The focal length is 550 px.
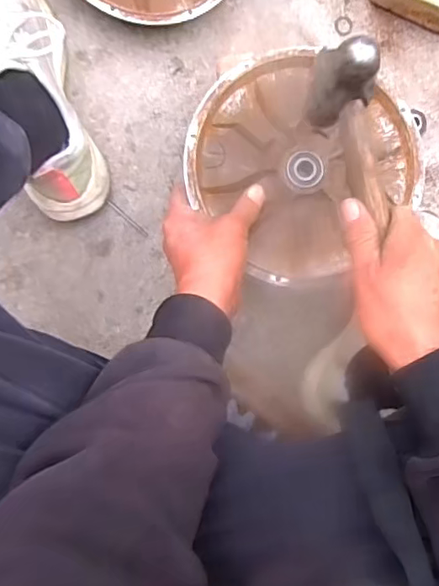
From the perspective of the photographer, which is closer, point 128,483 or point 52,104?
point 128,483

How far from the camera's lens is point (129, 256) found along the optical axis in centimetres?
66.3

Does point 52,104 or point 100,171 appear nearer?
point 52,104

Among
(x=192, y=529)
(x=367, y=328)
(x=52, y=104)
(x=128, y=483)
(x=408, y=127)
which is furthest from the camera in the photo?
(x=52, y=104)

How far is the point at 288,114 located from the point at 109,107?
230 millimetres

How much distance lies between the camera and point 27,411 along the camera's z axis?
325 millimetres

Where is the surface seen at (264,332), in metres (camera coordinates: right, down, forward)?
(0.057, 0.048, 0.668)

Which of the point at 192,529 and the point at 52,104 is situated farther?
the point at 52,104

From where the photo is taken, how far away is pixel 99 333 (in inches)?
26.15

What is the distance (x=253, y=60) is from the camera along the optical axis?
20.10 inches

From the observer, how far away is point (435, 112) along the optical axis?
2.141 feet

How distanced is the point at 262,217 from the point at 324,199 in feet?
0.197

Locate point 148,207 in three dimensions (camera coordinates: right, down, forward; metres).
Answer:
(-0.080, -0.099, 0.661)

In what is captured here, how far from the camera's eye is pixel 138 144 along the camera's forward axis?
657mm

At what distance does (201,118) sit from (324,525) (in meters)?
0.358

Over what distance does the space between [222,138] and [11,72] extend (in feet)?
0.646

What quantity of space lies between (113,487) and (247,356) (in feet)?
1.288

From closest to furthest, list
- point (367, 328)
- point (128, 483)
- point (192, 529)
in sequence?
point (128, 483)
point (192, 529)
point (367, 328)

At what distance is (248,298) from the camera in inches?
25.97

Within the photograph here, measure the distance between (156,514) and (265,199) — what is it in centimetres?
31.6

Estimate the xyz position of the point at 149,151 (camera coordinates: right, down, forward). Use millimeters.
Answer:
(-78, -163, 659)

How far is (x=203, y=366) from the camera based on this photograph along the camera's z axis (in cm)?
38.6

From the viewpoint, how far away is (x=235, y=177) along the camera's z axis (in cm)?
52.3
